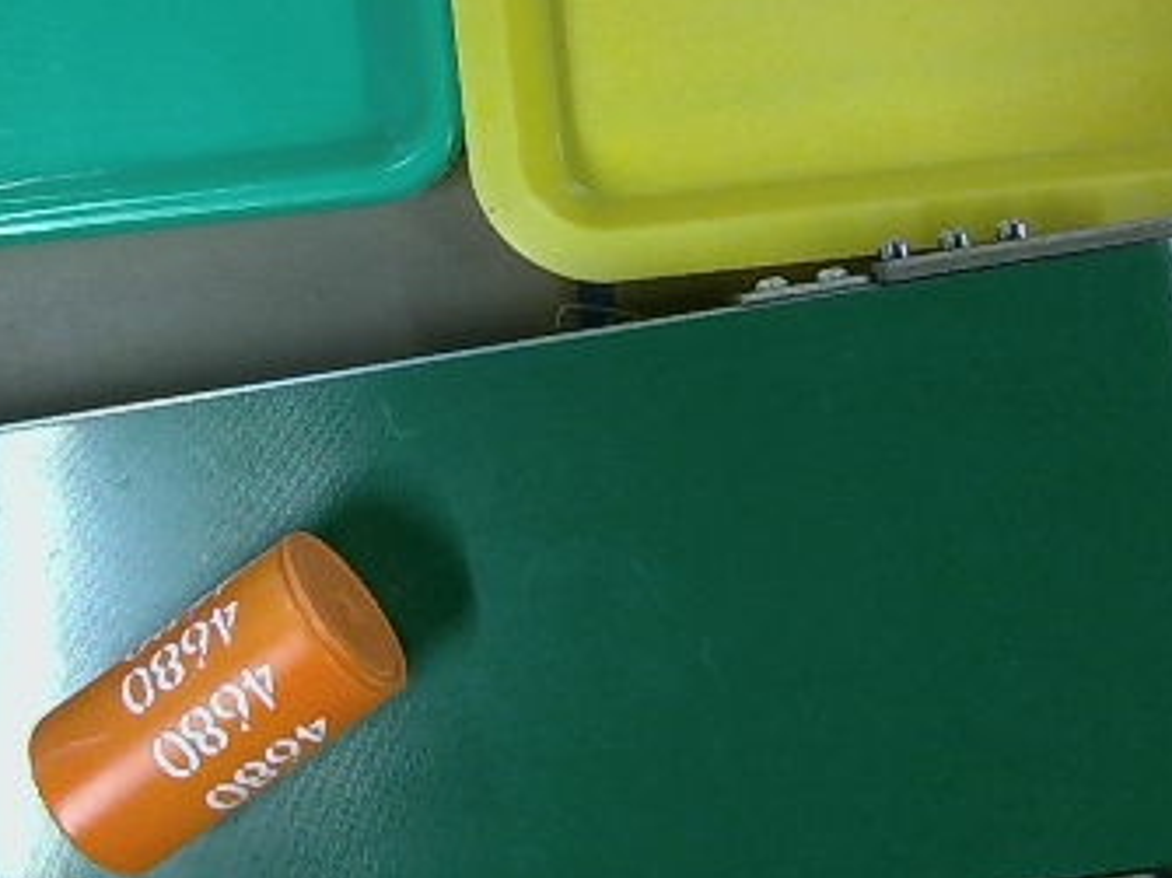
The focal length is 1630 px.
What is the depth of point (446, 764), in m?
0.409
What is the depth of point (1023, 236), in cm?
40.0
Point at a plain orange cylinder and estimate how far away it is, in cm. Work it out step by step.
Position in the image: (281, 659)
Endpoints: (60, 826), (369, 596)
Size in the image = sqrt((369 - 60)**2 + (826 - 596)**2) = 385 px
True size ~ 9.4 cm
Depth = focal length * true size / size in the image = 1630 * 9.4 / 385 = 39.8 cm
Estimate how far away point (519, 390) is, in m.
0.405
